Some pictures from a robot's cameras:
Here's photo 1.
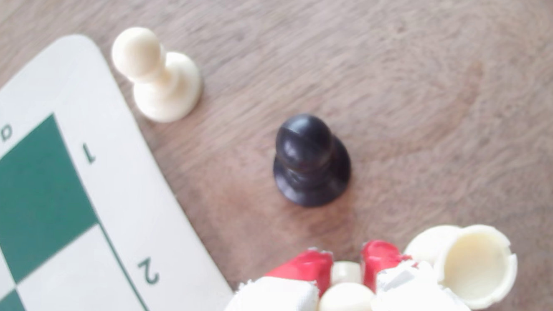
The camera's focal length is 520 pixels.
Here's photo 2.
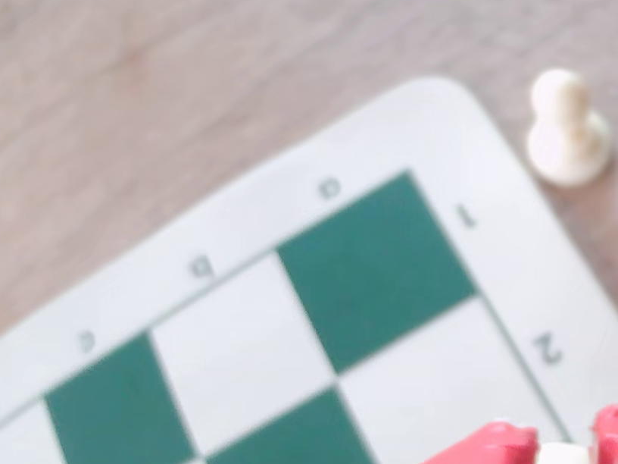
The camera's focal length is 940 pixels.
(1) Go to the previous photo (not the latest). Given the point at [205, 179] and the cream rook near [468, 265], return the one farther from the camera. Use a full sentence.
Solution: Between the point at [205, 179] and the cream rook near [468, 265], the greater distance from the camera belongs to the point at [205, 179].
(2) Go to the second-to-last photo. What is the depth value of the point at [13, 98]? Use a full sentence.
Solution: By my estimate, the point at [13, 98] is 14.5 cm from the camera.
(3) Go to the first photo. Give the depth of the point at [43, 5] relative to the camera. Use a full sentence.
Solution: The camera is separated from the point at [43, 5] by 15.3 cm.
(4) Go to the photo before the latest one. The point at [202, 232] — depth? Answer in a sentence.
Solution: The distance between the camera and the point at [202, 232] comes out to 12.8 cm.
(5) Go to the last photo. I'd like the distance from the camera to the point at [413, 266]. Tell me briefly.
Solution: The depth at the point at [413, 266] is 21.2 cm.
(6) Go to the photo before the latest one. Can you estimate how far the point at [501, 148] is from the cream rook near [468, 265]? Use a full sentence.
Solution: The Euclidean distance from the cream rook near [468, 265] to the point at [501, 148] measures 4.1 cm.
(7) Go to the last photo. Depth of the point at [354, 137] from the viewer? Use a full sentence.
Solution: The camera is separated from the point at [354, 137] by 23.1 cm.
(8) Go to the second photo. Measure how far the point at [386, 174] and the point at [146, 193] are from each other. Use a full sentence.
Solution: Measured point to point, the point at [386, 174] and the point at [146, 193] are 6.8 cm apart.
